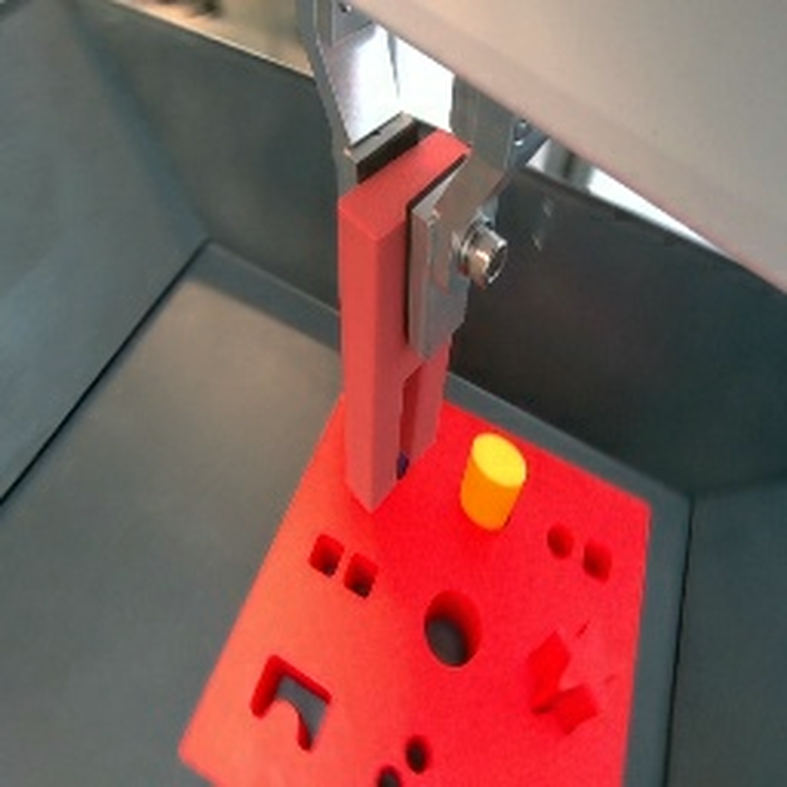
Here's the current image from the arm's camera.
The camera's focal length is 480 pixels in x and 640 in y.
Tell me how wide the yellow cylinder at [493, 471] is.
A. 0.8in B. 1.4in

B

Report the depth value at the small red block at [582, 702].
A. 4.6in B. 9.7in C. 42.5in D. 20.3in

B

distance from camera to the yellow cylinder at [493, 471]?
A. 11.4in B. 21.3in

A

